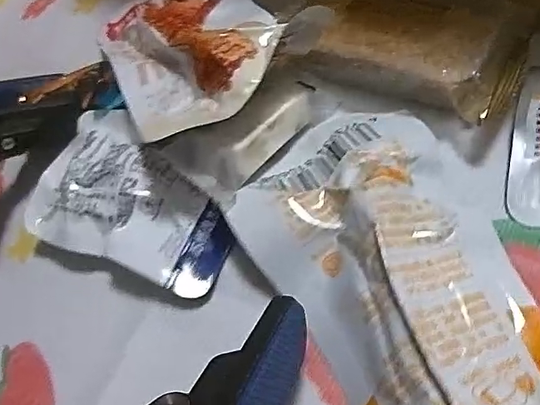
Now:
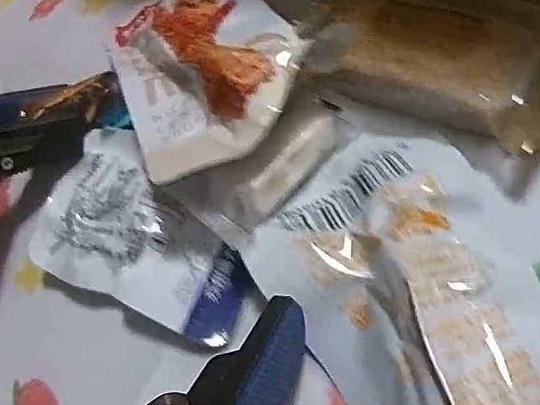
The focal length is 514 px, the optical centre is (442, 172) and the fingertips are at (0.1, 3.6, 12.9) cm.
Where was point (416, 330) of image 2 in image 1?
[381, 268]
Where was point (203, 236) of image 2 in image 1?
[189, 199]
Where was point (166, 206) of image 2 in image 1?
[156, 172]
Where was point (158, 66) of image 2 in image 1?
[149, 55]
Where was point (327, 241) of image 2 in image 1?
[302, 197]
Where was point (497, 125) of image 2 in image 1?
[457, 98]
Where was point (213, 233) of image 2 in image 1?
[198, 191]
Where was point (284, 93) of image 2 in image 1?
[266, 68]
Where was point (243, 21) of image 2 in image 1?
[228, 12]
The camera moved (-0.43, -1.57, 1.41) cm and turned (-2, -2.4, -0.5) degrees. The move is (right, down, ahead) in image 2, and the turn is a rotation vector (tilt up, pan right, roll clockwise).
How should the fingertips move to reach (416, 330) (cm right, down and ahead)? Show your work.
Match in image 1: (381, 268)
Lens distortion: small
Corrected for the turn = (381, 268) rotated by (2, 2.4, 0.5) degrees = (402, 249)
Shift in y = 249 - 330 = -81 px
Pixels from centre = 249 - 172 = 77 px
Depth = (focal length * move down - pixels from centre * move ahead) / shift = (514 * (-1.57) - 77 * 1.41) / (-81) = (-806.98 - 108.57) / (-81) = -915.55 / (-81) = 11.3 cm
Right of the camera = (x - centre x) * depth / focal length = (416 - 442) * 11.3 / 514 = -0.6 cm
Down from the camera = (y - centre y) * depth / focal length = (330 - 172) * 11.3 / 514 = 3.5 cm
From the fingertips = (right, down, depth) - fingertips = (-0.6, 3.5, 11.3) - (0.1, 3.6, 12.9) = (-0.7, -0.1, -1.6) cm
Between the fingers? yes
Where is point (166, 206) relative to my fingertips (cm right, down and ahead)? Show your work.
Match in image 1: (156, 172)
Lens distortion: too large to triangulate
Depth by eye: about 13.2 cm
Right of the camera: about -7.9 cm
Down from the camera: about 1.0 cm
From the fingertips = (right, down, depth) - fingertips = (-7.9, 1.0, 13.2) - (0.1, 3.6, 12.9) = (-8.0, -2.6, 0.3) cm
Between the fingers? no
